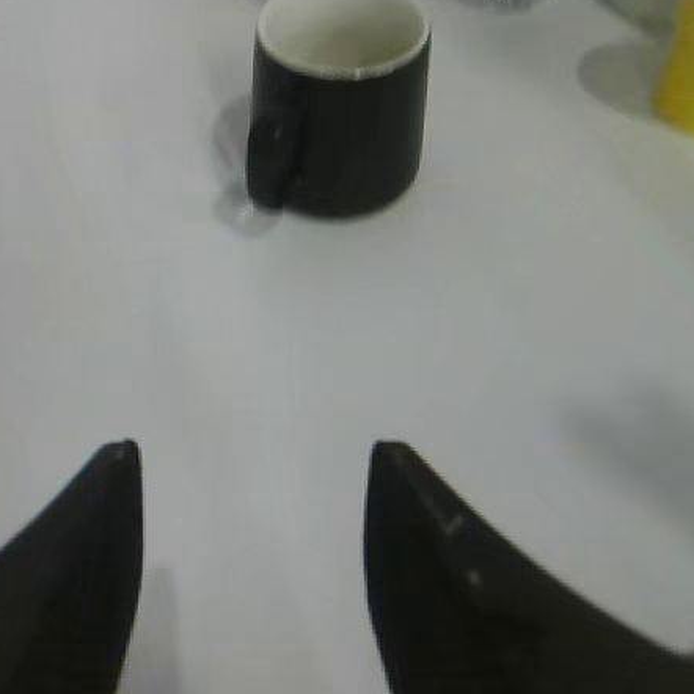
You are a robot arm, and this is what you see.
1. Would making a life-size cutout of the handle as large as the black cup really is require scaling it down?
No.
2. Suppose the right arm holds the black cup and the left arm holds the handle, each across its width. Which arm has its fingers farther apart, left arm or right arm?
Right arm.
